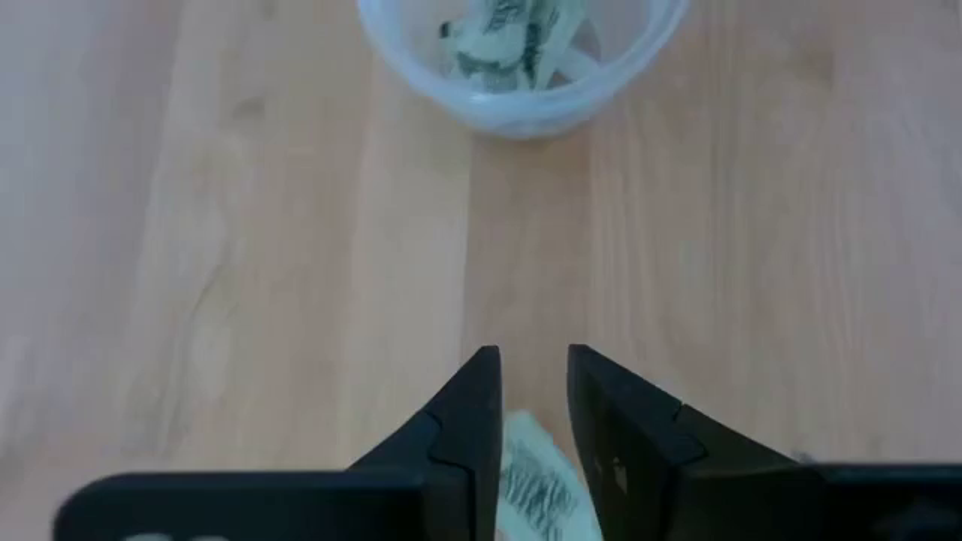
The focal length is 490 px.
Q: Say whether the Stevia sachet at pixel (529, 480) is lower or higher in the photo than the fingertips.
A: Lower.
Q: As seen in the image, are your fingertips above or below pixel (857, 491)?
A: Above.
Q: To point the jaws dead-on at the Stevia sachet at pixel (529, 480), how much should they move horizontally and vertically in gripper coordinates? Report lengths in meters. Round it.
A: Right by 0.01 meters / down by 0.07 meters.
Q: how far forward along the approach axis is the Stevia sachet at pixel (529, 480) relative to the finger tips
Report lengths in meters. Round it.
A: 0.04 meters.
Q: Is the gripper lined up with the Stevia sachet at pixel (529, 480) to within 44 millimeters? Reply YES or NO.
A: NO.
